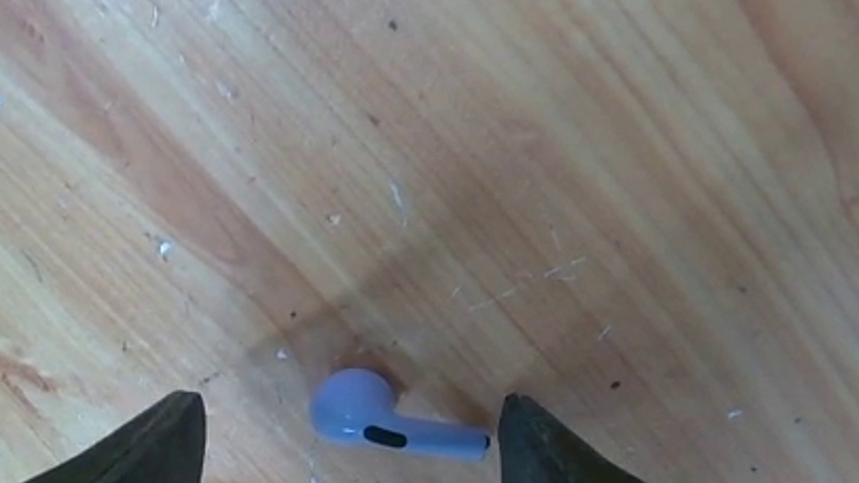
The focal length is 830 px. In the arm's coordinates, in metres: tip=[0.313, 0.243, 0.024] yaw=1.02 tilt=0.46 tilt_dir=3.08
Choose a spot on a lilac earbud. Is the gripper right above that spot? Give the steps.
Lilac earbud: at (356, 399)
Where the gripper would land: (349, 416)
Offset right in the image ~ 0.001 m
Offset up in the image ~ 0.004 m
Image right, in the arm's axes = (cos(yaw), sin(yaw)) = (cos(1.02), sin(1.02)) = (0.523, 0.852)
Image up, in the arm's axes = (-sin(yaw), cos(yaw)) = (-0.852, 0.523)
Move = offset right * image right + offset up * image up = 0.001 * (0.523, 0.852) + 0.004 * (-0.852, 0.523) = (-0.003, 0.003) m
Goal = tip + move = (0.313, 0.243) + (-0.003, 0.003) = (0.310, 0.246) m
Length of the move = sqrt((-0.003)**2 + 0.003**2) = 0.004 m
Lined up (within 0.02 m)? 0.004 < 0.02, so yes
